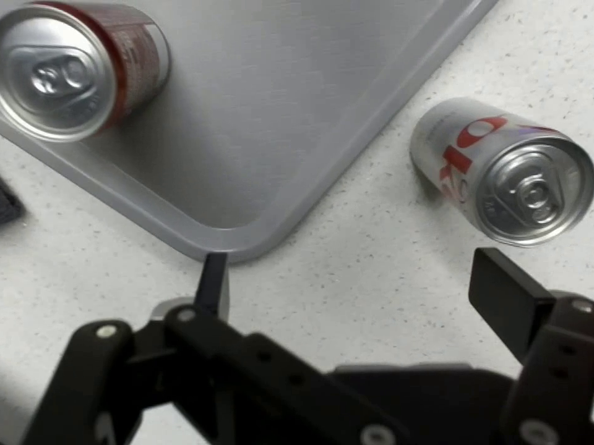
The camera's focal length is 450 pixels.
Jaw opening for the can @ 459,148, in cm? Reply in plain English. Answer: The width of the can @ 459,148 is 5.6 cm.
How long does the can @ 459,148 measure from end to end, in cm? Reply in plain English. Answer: The estimated length of the can @ 459,148 is 10.8 cm.
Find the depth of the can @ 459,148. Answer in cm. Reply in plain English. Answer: The camera depth at the can @ 459,148 is 22.7 cm.
